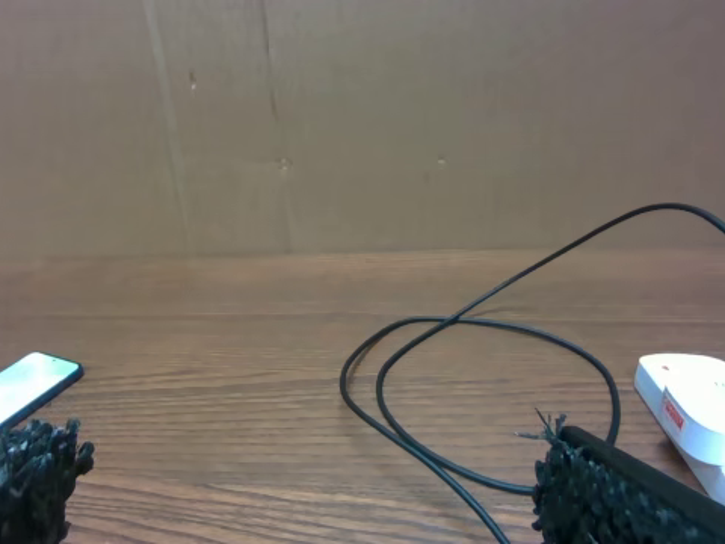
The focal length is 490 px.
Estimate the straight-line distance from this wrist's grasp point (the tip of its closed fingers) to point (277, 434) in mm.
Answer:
271

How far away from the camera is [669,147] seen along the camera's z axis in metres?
0.568

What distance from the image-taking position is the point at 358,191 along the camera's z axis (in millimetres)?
611

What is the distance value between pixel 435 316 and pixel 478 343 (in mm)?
55

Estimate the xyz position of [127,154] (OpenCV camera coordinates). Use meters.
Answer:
(-0.306, -0.153, 0.608)

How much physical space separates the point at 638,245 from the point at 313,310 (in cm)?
39.9

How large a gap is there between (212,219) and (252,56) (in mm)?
213

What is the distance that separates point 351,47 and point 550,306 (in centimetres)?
34.5

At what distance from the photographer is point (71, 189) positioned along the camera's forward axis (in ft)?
2.078

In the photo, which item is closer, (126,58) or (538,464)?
(538,464)

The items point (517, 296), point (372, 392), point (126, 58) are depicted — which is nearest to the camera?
point (372, 392)

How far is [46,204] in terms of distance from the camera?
64.6cm

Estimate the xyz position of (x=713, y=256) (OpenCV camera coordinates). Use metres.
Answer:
(0.386, -0.018, 0.580)

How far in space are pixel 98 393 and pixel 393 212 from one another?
0.388m

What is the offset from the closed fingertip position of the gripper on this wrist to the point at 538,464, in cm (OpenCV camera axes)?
(11.7, 8.4, 21.8)

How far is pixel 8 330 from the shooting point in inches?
19.61

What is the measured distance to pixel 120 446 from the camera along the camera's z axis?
0.339 meters

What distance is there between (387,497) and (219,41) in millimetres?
503

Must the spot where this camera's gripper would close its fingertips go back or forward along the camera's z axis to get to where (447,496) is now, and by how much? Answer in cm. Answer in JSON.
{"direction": "forward", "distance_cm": 20.3}

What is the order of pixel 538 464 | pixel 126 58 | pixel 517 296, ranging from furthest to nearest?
pixel 126 58 > pixel 517 296 > pixel 538 464

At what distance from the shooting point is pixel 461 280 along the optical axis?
549 millimetres

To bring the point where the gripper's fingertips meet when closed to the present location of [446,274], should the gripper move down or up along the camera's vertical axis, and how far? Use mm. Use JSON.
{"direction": "up", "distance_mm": 32}

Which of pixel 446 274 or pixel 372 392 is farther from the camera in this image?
pixel 446 274

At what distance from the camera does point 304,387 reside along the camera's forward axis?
392 mm

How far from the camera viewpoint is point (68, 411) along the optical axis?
375 mm

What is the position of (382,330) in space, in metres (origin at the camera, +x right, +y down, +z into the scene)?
(0.018, 0.054, 0.460)

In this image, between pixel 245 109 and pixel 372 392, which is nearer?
pixel 372 392
